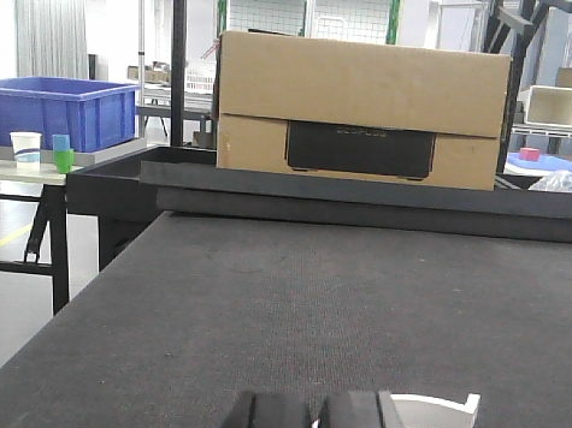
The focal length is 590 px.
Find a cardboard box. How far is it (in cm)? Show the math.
Location: (335, 108)
Endpoints: (217, 98), (501, 124)
Span in the image = √((501 - 217)² + (124 - 98)²) = 285 px
Physical span ≈ 45.8 cm
Distance = focal length · physical span / span in the image = 590 · 45.8 / 285 = 94.8 cm
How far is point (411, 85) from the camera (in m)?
0.932
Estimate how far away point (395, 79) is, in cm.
92.9
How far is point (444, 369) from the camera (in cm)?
51.7
